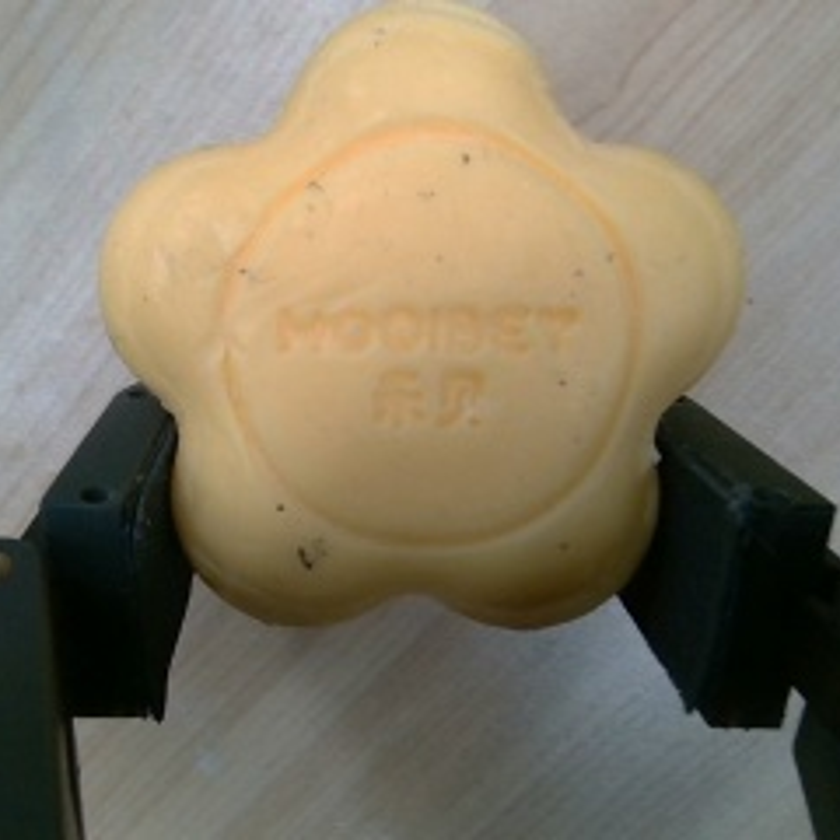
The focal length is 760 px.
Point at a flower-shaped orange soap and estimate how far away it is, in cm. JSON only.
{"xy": [425, 285], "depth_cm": 5.8}
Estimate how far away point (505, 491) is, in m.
0.06
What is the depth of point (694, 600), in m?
0.07
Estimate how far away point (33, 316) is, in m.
0.12
